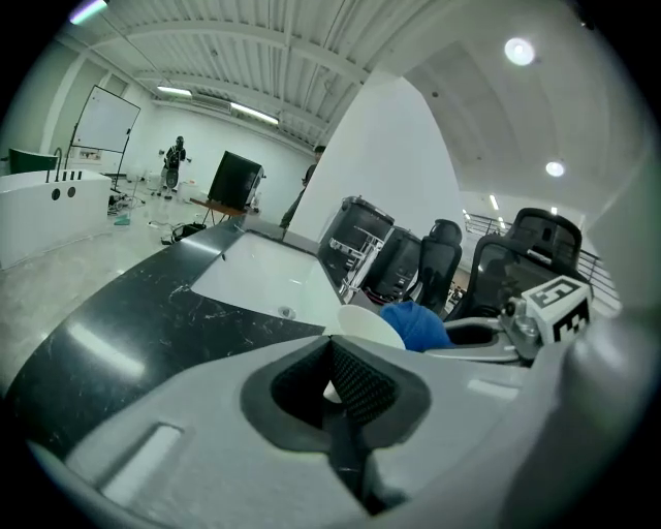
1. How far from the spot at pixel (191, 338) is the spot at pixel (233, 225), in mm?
About 493 mm
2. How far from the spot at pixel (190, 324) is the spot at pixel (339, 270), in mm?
About 514 mm
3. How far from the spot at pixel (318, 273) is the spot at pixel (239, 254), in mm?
About 280 mm
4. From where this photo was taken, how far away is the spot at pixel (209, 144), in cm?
About 288.0 cm
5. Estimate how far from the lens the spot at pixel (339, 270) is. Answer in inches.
About 23.9 in
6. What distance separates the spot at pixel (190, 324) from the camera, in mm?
About 130 mm
